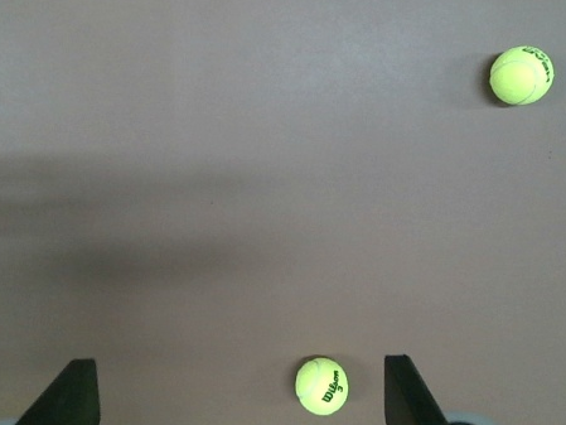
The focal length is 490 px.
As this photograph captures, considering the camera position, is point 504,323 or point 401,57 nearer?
point 401,57

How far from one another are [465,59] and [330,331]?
392mm

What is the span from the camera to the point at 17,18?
22.51 inches

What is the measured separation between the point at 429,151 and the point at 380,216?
10.3 centimetres

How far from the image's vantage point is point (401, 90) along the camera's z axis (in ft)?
1.966

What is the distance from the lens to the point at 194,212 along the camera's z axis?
63.3 centimetres

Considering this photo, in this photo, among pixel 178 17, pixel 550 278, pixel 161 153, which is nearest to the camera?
pixel 178 17

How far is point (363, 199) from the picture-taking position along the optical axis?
632mm

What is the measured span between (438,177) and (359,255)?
143mm

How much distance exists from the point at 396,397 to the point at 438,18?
0.544 metres

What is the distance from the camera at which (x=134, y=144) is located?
61.1cm

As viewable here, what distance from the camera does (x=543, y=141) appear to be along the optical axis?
0.616 meters

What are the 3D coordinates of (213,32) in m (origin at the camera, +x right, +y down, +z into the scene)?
(-0.084, -0.219, 0.579)

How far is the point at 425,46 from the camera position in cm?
58.7

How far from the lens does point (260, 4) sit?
57.2cm

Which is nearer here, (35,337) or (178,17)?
(178,17)

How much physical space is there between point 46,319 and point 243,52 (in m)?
0.448

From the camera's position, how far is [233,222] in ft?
2.091

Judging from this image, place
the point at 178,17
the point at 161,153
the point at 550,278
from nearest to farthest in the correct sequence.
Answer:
the point at 178,17, the point at 161,153, the point at 550,278

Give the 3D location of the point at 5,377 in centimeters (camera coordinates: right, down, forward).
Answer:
(-39.1, 23.2, 68.8)

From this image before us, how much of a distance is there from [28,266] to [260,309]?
1.037ft

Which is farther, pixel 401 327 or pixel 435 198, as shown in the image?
pixel 401 327

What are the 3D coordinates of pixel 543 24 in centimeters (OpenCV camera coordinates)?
(31.7, -22.8, 58.2)
